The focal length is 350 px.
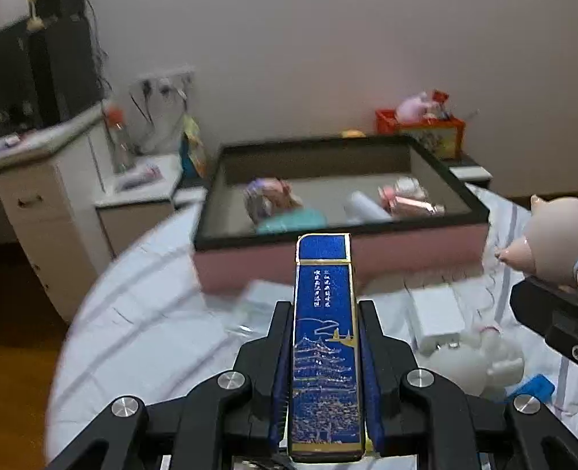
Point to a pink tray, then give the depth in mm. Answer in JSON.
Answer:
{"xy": [416, 251], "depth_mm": 309}

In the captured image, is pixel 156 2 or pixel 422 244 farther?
pixel 156 2

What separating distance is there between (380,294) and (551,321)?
0.212 metres

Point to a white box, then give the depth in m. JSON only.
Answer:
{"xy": [436, 317], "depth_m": 0.249}

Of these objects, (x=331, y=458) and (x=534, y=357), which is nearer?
(x=331, y=458)

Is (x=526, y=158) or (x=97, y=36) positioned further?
(x=526, y=158)

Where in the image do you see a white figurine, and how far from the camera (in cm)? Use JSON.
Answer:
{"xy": [479, 362], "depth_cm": 18.4}

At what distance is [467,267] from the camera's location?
31.5 centimetres

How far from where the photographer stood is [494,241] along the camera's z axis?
13.47 inches

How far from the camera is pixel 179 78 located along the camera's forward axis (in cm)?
126.0

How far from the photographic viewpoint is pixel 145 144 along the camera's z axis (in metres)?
1.381

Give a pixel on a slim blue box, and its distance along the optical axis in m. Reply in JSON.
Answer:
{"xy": [327, 348], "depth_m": 0.099}

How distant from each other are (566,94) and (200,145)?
1.870m

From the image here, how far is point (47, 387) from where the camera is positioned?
95.8 cm

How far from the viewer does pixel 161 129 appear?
1.353 m

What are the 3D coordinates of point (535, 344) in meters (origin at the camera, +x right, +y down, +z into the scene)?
(0.196, 0.092, 0.224)

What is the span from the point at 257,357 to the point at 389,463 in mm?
148

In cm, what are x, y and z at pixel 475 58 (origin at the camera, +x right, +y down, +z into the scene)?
(81.5, -78.6, 126.9)

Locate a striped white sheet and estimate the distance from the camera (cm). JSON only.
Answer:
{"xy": [146, 337], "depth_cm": 27.1}

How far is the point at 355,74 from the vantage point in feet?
4.285

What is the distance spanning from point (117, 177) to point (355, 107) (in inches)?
39.27

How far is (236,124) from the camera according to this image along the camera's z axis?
1.388 metres
